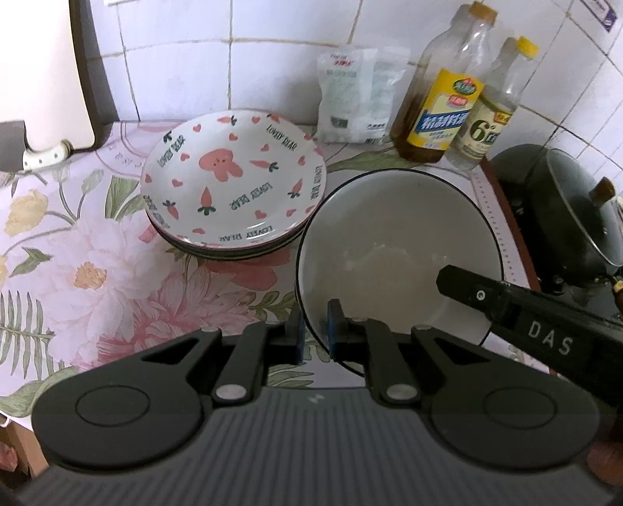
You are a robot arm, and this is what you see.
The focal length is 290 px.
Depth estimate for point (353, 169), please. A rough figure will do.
37cm
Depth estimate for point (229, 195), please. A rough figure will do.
29cm
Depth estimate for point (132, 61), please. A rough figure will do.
28cm
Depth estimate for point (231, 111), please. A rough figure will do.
33cm
